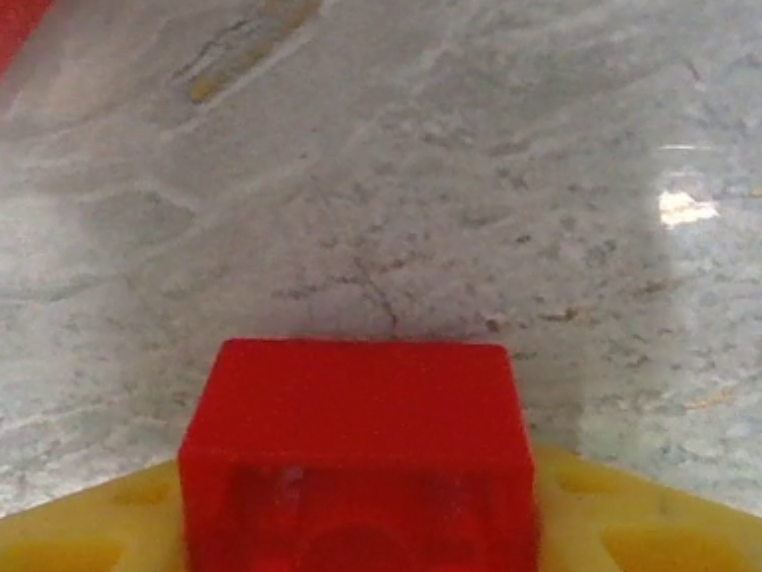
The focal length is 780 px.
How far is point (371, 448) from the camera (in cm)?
7.2
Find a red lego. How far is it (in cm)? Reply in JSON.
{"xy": [357, 472], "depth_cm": 7.1}
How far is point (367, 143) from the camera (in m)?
0.082
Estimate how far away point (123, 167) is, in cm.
8.5
